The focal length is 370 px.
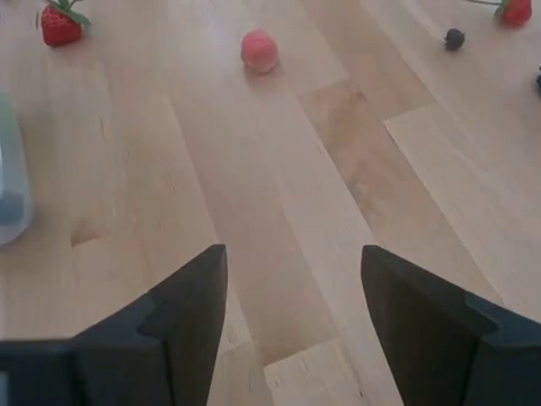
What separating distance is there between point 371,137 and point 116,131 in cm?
19.5

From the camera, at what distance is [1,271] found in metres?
0.24

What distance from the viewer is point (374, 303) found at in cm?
9.8

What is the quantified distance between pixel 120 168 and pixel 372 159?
18.3cm

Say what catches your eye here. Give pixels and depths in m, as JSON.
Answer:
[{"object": "pink raspberry", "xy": [260, 51], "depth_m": 0.284}]

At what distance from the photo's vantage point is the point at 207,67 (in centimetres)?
30.9

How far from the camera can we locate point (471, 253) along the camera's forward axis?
0.22 m

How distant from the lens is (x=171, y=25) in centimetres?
33.7

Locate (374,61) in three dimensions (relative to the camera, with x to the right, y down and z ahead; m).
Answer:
(0.085, -0.115, 0.298)

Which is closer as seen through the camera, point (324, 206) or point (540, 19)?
point (324, 206)

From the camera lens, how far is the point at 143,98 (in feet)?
0.98

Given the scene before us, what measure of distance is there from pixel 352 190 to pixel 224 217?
0.09 metres

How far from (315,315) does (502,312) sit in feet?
0.50

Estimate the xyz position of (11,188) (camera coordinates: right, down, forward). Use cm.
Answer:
(-15.4, -0.8, 21.5)

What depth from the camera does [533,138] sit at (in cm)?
25.4

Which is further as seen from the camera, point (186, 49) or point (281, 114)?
point (186, 49)

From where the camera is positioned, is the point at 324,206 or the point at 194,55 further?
the point at 194,55

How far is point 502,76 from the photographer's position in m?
0.28
